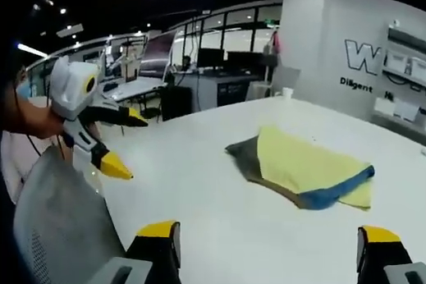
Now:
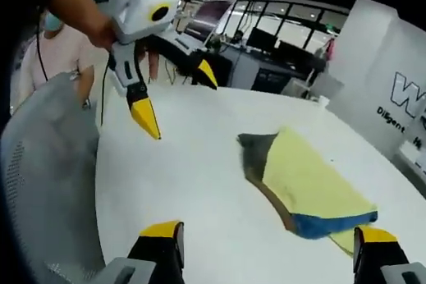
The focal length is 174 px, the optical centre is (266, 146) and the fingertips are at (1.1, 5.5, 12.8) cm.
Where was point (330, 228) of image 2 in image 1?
[336, 194]
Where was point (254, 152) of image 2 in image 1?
[245, 157]
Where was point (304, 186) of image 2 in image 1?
[299, 169]
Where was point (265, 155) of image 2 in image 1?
[256, 156]
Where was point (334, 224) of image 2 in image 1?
[338, 189]
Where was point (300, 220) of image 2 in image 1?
[310, 196]
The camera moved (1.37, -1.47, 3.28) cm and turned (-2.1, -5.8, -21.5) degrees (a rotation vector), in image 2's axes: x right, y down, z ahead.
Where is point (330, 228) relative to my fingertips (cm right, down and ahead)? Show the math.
In image 1: (336, 194)
Lens distortion: too large to triangulate
Estimated depth ≈ 28.5 cm
Right of the camera ≈ 12.0 cm
Down from the camera ≈ 15.3 cm
From the fingertips = (right, down, depth) - fingertips = (12.0, 15.3, 28.5) - (1.1, 5.5, 12.8) = (10.9, 9.8, 15.7) cm
Between the fingers? no
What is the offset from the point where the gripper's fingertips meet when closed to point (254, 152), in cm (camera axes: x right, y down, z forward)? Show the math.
In image 1: (245, 157)
Lens distortion: small
Without the rotation = (245, 157) rotated by (2.1, 5.8, 21.5) degrees = (261, 146)
Disparity in x = 261 - 254 = 7 px, too small to triangulate
Estimated depth ≈ 38.5 cm
Right of the camera = (x - centre x) · depth / focal length = (254 - 266) · 38.5 / 174 = -2.7 cm
Down from the camera = (y - centre y) · depth / focal length = (152 - 146) · 38.5 / 174 = 1.3 cm
From the fingertips = (right, down, depth) - fingertips = (-2.7, 1.3, 38.5) - (1.1, 5.5, 12.8) = (-3.8, -4.2, 25.7) cm
Between the fingers? no
